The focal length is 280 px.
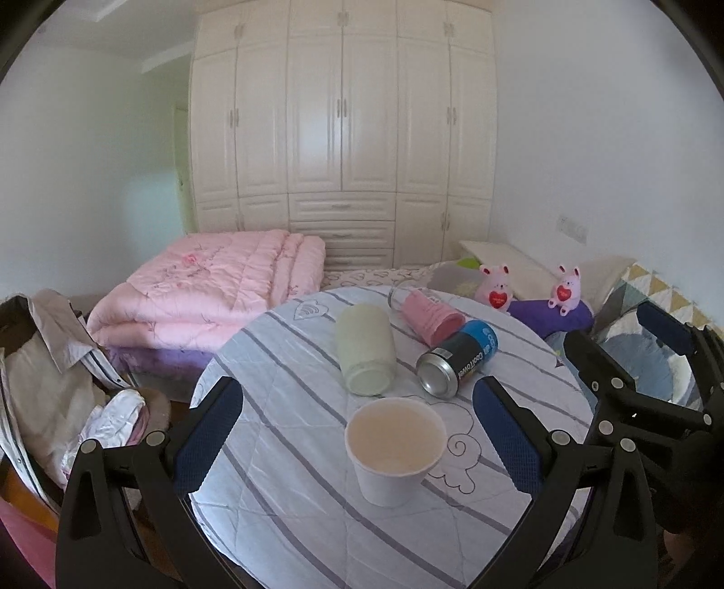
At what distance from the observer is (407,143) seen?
5.704ft

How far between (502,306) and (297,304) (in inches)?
21.99

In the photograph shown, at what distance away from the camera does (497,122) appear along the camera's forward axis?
63.48 inches

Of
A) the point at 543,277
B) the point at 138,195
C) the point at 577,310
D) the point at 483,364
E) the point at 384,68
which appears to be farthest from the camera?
the point at 138,195

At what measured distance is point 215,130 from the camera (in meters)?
1.60

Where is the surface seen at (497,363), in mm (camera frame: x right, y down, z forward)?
(209, 96, 365)

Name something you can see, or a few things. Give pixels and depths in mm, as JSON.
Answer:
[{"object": "round table", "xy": [271, 498], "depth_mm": 198}, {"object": "folded pink quilt", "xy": [203, 295], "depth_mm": 845}, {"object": "white paper cup", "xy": [393, 448], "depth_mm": 171}, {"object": "pale green cup", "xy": [365, 349], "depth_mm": 316}, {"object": "white wardrobe", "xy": [340, 113], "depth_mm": 1626}, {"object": "pink cup", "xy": [430, 314], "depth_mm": 388}]

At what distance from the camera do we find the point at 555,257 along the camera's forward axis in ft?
4.02

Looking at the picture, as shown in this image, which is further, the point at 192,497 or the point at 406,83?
the point at 406,83

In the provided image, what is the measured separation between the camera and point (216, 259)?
115.3 cm

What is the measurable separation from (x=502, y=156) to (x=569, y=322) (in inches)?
59.48

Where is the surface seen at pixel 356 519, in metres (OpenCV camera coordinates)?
(0.001, 0.191, 0.185)

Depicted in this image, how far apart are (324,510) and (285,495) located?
0.04 m

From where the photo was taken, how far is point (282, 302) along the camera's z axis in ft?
3.17

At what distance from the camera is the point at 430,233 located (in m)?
2.04

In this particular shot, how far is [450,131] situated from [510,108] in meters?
0.51

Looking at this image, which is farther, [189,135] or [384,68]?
[189,135]

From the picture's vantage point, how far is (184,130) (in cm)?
256.2
